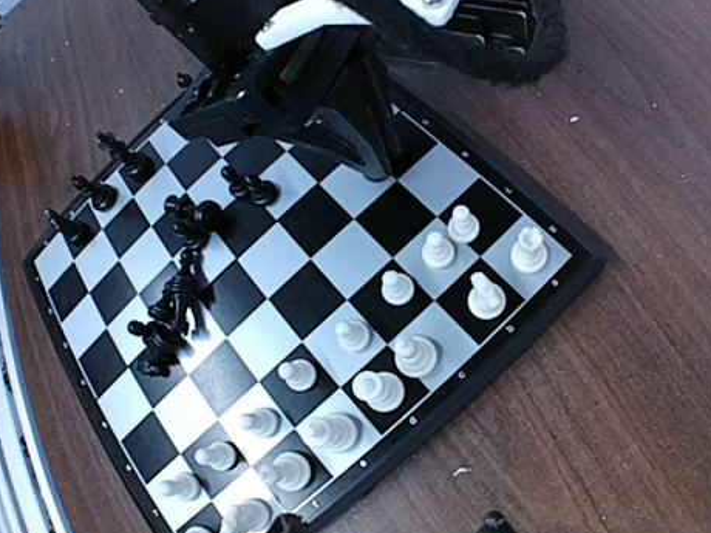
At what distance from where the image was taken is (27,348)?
1.122ft

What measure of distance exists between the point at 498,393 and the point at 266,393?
11.7 cm

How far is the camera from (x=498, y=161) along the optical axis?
0.284 metres

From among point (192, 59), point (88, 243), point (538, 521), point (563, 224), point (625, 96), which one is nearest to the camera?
point (538, 521)

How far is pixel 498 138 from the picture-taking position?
29.1 cm

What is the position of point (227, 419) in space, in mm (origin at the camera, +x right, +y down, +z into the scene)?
(-68, 81, 265)

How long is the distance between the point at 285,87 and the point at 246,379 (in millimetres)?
154

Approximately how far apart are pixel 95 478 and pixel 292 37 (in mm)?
289

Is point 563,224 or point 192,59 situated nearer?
point 563,224

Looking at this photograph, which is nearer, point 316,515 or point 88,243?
point 316,515

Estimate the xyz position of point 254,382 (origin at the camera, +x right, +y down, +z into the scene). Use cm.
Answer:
(-5.3, 6.0, 26.7)

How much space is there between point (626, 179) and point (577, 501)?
17.3cm

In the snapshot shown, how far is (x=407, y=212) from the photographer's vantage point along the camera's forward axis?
0.899 feet

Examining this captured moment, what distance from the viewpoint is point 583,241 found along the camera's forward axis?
0.803 feet

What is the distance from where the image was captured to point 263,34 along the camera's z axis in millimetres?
176

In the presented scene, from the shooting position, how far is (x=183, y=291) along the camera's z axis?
0.934 ft

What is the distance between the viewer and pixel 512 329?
0.240 metres

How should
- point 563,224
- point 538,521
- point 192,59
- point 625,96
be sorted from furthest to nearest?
1. point 192,59
2. point 625,96
3. point 563,224
4. point 538,521

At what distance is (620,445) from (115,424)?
0.915 ft

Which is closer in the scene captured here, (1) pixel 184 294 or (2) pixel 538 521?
(2) pixel 538 521

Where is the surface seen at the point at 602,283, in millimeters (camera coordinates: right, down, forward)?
(127, 9, 250)

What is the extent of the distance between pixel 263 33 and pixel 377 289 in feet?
0.454

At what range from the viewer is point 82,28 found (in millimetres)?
456
